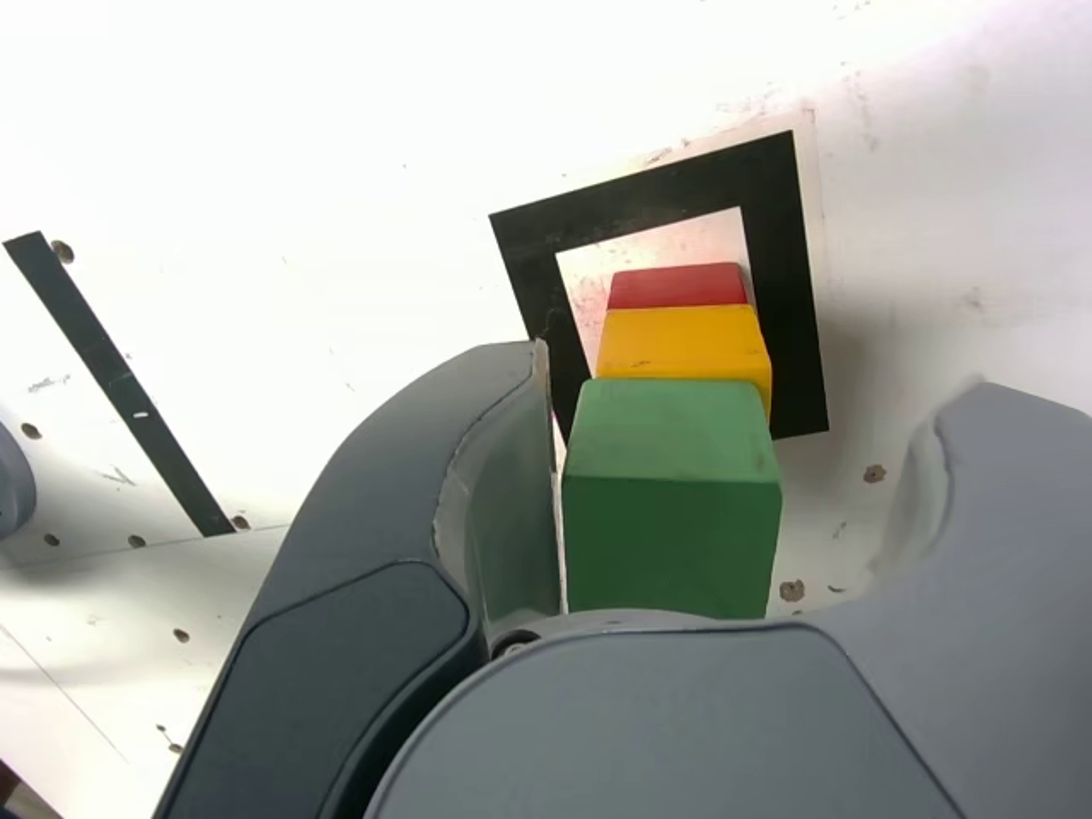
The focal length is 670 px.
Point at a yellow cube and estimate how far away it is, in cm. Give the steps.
Pixel: (679, 348)
Endpoints: (604, 325), (770, 364)
Size in the image = √((770 − 604)² + (364 − 325)²) = 171 px
True size ≈ 4.6 cm
Distance = focal length × true size ÷ size in the image = 670 × 4.6 ÷ 171 = 18.0 cm
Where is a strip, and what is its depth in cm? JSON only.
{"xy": [111, 377], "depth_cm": 28.2}
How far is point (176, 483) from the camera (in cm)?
30.7
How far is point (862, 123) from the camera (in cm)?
19.2
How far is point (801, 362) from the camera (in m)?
0.23
